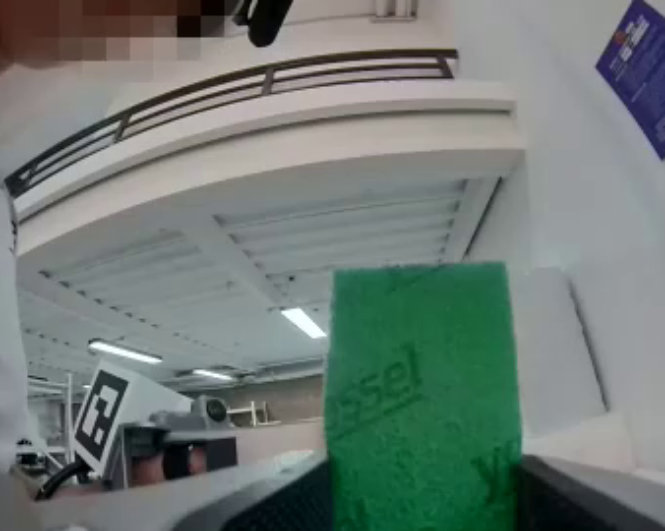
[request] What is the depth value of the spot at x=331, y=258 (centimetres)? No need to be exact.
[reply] Measured from the camera, the spot at x=331, y=258 is 285 cm away.
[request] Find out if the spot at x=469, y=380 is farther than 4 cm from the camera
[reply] Yep
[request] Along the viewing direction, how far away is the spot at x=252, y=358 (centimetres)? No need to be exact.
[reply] The depth at the spot at x=252, y=358 is 566 cm.
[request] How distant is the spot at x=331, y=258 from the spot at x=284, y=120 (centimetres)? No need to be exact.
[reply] The vector from the spot at x=284, y=120 to the spot at x=331, y=258 has a length of 146 cm.
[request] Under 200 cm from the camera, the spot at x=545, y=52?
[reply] Yep
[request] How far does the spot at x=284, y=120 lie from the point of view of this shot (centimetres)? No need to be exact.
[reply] From the lens, the spot at x=284, y=120 is about 160 cm away.
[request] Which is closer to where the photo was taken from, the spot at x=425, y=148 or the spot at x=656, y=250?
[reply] Of the spot at x=425, y=148 and the spot at x=656, y=250, the camera is closer to the spot at x=656, y=250.
